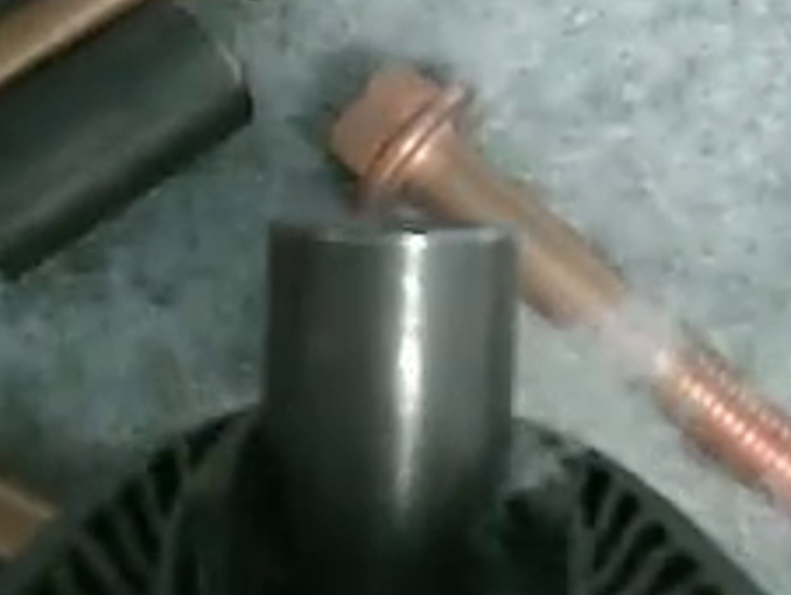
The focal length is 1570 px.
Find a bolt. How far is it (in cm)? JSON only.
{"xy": [400, 138], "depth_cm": 16.9}
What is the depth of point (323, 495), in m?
0.116
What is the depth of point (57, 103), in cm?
16.9
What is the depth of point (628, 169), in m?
0.185
